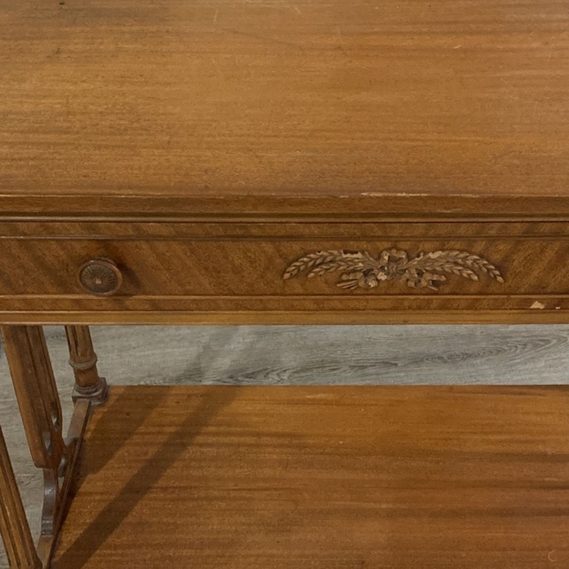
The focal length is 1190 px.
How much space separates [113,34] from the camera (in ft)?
5.00

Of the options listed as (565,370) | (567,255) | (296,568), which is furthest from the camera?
(565,370)

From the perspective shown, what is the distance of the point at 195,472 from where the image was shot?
6.10 ft

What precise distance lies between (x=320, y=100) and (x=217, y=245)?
22 centimetres

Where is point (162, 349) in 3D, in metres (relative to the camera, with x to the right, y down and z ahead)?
(-0.24, 0.13, 2.42)

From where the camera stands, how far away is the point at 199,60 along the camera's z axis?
1468 mm

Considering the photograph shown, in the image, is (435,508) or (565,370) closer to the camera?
(435,508)

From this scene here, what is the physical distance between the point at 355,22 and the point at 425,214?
15.2 inches

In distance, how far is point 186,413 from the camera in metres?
1.96

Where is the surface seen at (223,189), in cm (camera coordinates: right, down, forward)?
(-6, -10, 124)

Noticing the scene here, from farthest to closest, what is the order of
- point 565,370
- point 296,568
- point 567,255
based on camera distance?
point 565,370, point 296,568, point 567,255

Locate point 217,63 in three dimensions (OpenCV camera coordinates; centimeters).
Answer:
(-8, -26, 146)

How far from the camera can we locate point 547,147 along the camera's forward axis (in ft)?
4.22

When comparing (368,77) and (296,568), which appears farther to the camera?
(296,568)

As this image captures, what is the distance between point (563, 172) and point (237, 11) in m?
0.53

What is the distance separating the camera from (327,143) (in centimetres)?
130

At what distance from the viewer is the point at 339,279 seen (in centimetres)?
131

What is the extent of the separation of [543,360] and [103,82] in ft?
3.99

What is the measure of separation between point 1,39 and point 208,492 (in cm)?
73

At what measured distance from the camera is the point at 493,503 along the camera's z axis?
1.77 m

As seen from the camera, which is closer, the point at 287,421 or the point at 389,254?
the point at 389,254

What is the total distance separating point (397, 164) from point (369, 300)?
6.1 inches

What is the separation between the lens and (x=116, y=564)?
1719mm
